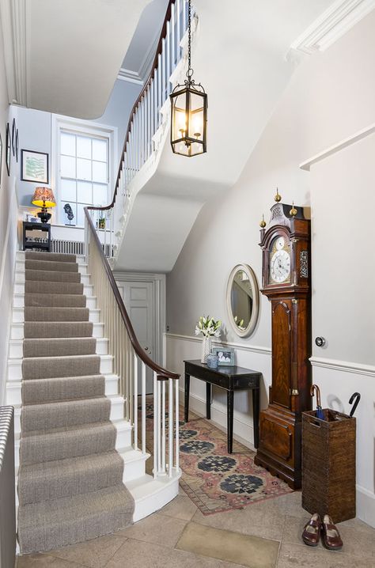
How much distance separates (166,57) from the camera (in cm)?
361

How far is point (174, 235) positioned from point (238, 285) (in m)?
1.39

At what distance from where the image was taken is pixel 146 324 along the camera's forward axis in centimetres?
646

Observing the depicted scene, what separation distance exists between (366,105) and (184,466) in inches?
128

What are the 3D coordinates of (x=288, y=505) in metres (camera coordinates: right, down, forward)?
(0.73, 1.60, 2.75)

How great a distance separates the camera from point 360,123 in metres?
2.75

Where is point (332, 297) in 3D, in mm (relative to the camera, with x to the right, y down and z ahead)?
(1095, 104, 2865)

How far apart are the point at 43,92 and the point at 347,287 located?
291 cm

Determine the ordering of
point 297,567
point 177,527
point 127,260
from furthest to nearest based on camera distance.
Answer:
point 127,260, point 177,527, point 297,567

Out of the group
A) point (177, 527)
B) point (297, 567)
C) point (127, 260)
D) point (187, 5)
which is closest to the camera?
point (297, 567)

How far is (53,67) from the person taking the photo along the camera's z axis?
280 cm

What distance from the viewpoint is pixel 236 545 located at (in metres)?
2.30

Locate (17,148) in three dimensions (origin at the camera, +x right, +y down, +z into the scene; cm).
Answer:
(-217, -173, 484)

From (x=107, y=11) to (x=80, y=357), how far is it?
2.72 meters

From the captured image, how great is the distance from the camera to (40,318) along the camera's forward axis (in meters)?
4.11

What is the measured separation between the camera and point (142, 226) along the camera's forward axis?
4.82 m

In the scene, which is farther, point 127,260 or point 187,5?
point 127,260

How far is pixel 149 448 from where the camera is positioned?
3.74 m

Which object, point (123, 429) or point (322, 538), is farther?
point (123, 429)

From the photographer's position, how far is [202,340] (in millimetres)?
4727

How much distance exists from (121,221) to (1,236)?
2191mm

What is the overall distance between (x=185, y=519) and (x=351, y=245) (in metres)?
2.22
